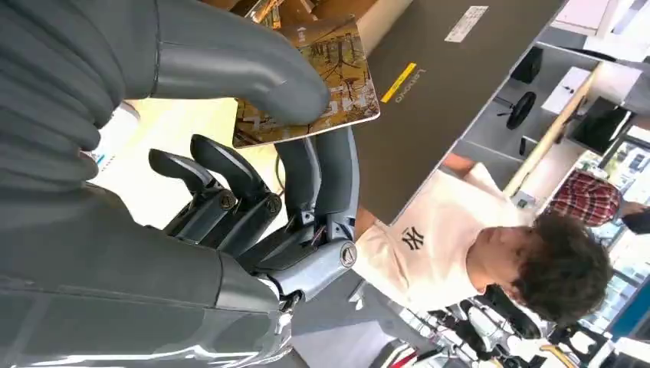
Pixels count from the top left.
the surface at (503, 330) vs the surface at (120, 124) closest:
the surface at (120, 124)
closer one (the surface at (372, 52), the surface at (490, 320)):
the surface at (372, 52)
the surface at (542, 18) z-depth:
40.0 cm
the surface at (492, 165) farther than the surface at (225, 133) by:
272.5 cm
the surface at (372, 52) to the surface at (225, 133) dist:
29.7 cm
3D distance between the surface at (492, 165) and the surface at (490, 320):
173.6 cm
